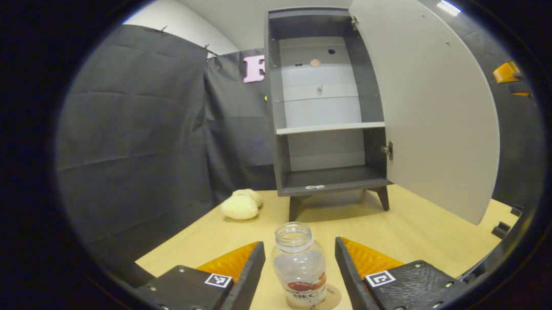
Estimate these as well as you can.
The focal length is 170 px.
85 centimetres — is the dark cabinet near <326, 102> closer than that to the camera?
yes
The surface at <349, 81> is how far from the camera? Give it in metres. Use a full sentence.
The z-distance from the camera to the surface at <349, 81> is 0.638 metres.
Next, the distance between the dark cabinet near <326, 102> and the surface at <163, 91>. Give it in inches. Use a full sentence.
The segment joining the dark cabinet near <326, 102> and the surface at <163, 91> has a length of 37.9 inches.
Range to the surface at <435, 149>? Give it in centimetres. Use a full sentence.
The camera is separated from the surface at <435, 149> by 19.6 centimetres.
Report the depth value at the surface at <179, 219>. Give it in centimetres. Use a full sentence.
Measured from the camera, the surface at <179, 219> is 78.2 centimetres away.
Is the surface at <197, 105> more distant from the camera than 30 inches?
yes
